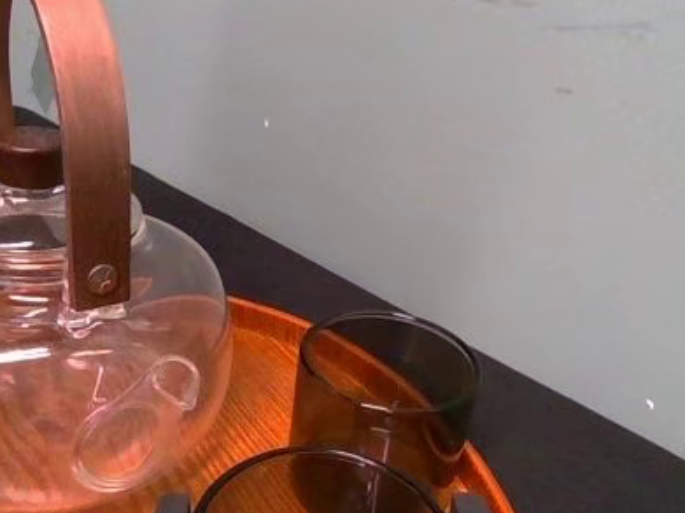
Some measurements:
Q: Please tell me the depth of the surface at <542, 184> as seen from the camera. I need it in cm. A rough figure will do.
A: Roughly 36cm.
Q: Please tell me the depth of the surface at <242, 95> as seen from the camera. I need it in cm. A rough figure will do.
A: Roughly 51cm.
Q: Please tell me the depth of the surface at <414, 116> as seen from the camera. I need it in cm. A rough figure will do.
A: Roughly 41cm.
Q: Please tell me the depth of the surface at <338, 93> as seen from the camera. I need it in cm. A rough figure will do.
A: Roughly 45cm.
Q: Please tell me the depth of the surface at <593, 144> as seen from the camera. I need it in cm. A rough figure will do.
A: Roughly 34cm.
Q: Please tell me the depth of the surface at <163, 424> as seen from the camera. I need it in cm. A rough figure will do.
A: Roughly 23cm.
